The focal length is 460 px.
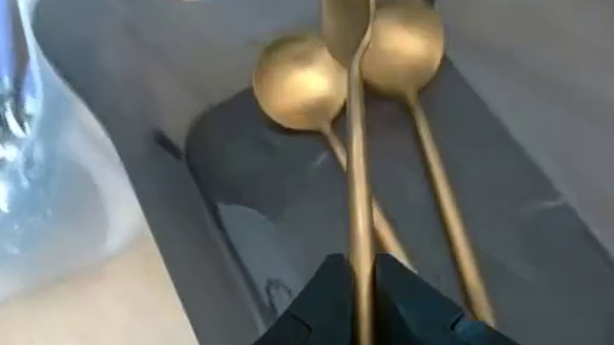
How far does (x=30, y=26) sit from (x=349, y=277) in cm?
22.9

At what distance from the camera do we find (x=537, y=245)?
0.17 m

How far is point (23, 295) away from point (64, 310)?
0.067 feet

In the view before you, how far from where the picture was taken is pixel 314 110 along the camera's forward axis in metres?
0.19

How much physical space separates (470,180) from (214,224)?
10.7 centimetres

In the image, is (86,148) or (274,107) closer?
(274,107)

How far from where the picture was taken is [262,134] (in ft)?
0.68

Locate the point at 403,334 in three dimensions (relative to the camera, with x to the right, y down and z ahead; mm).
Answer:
(16, 27, 76)

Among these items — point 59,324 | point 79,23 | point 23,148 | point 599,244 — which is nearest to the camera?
point 599,244

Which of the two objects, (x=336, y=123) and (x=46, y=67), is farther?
(x=46, y=67)

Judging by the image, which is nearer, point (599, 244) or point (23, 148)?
point (599, 244)

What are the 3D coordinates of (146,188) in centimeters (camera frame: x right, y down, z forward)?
(-6.9, 0.7, 20.2)

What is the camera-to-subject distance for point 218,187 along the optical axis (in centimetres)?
20.0

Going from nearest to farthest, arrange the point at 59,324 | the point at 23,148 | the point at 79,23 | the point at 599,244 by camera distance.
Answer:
1. the point at 599,244
2. the point at 59,324
3. the point at 23,148
4. the point at 79,23

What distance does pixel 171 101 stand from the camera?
219mm

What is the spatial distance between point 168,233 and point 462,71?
144 millimetres

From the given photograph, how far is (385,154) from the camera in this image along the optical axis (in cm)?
19.4

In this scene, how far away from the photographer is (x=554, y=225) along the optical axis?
0.17m

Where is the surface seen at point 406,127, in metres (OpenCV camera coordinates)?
(0.043, -0.019, 0.197)

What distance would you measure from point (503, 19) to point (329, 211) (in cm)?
12.0

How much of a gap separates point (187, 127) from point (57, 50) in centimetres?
8.1

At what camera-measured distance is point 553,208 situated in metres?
0.17

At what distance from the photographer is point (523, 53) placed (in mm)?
202
